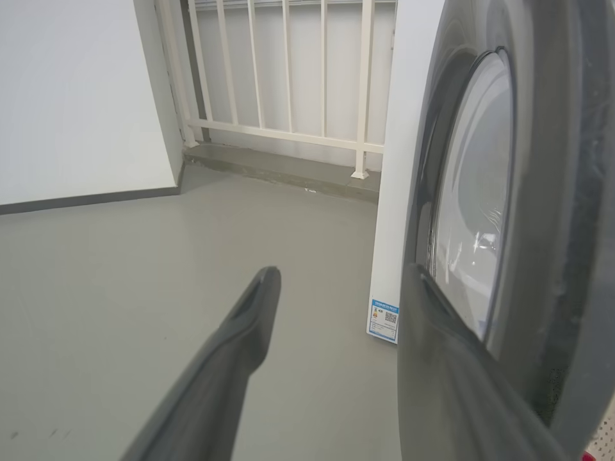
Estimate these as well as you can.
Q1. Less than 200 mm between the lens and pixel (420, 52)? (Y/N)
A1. N

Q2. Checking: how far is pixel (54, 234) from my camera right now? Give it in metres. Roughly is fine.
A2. 1.28 m from the camera.

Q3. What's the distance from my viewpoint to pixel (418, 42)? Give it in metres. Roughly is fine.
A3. The camera is 0.42 m from pixel (418, 42).

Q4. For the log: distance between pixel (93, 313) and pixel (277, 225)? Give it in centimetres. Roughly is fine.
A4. It's about 63 cm.

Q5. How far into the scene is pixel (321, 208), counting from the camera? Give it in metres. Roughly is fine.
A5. I'd say 1.37 m.

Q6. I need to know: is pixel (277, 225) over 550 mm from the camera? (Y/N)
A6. Y

